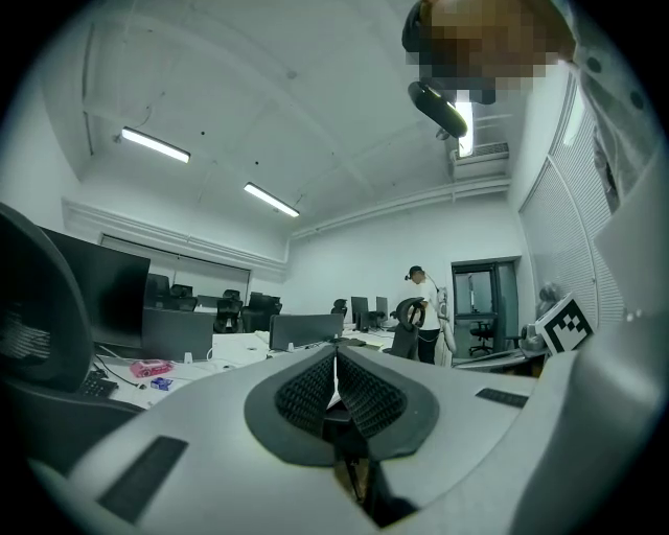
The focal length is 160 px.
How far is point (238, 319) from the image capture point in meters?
2.885

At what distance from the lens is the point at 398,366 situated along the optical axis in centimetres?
7.1

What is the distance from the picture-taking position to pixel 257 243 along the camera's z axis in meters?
3.624

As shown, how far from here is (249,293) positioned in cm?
379.8

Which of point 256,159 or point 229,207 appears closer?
point 256,159

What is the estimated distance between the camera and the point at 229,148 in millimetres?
2010

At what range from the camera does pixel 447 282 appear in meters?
2.189

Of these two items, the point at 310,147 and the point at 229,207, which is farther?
the point at 229,207

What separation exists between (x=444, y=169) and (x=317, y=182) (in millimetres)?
2427

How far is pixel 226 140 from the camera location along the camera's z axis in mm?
1849

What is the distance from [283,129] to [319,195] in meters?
1.575

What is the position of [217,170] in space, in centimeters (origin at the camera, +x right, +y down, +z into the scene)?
(-222.2, -191.6, 233.0)

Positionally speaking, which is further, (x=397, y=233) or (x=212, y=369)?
(x=397, y=233)

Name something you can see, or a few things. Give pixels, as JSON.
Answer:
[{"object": "white ceiling", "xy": [315, 83]}, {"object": "dark-framed doorway", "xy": [483, 312]}]

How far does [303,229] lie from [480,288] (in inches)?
160.35

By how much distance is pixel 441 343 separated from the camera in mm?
1948

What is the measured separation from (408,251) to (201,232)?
4.022 meters

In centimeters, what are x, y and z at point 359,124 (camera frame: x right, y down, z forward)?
(35.8, -210.1, 178.5)
